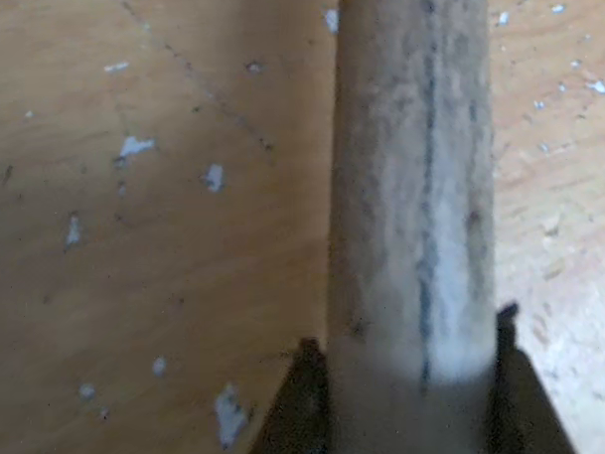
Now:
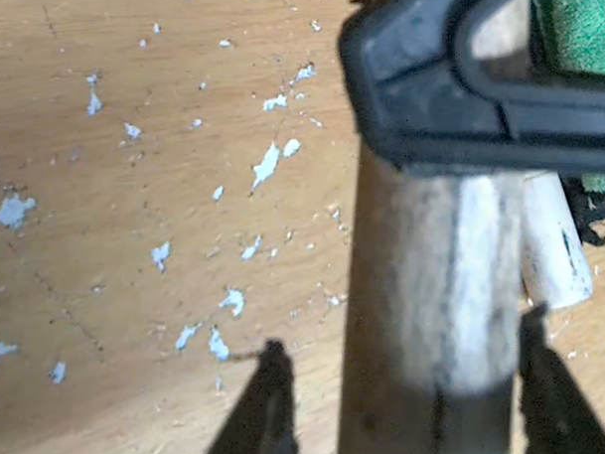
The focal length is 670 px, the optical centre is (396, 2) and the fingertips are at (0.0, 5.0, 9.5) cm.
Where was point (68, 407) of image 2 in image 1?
[231, 224]
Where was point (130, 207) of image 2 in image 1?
out of view
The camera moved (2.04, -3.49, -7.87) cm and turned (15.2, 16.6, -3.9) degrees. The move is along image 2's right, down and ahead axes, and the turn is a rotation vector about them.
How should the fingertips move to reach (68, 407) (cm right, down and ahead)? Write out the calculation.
In image 1: (231, 224)
Lens distortion: small
Corrected for the turn = (231, 224) rotated by (-15.2, -16.6, 3.9) degrees = (-72, 475)
Parallax in x = -72 − 68 = -140 px
Pixels from centre = -72 − 396 = -468 px
Depth = (focal length × move right − pixels from centre × move ahead) / parallax = (670 × 2.04 − (-468) × (-7.87)) / (-140) = (1366.8 − 3683.16) / (-140) = -2316.36 / (-140) = 16.5 cm
Right of the camera ≈ -8.2 cm
Down from the camera ≈ 9.4 cm
From the fingertips = (right, down, depth) − fingertips = (-8.2, 9.4, 16.5) − (0.0, 5.0, 9.5) = (-8.2, 4.4, 7.0) cm
Would the fingertips close on that exact spot? no
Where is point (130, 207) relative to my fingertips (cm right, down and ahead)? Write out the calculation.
In image 1: out of view, so can't triangulate
Depth ≈ 19.7 cm
Right of the camera ≈ -7.9 cm
Down from the camera ≈ 5.6 cm
From the fingertips = (right, down, depth) − fingertips = (-7.9, 5.6, 19.7) − (0.0, 5.0, 9.5) = (-7.9, 0.6, 10.2) cm
Would the fingertips close on that exact spot? no
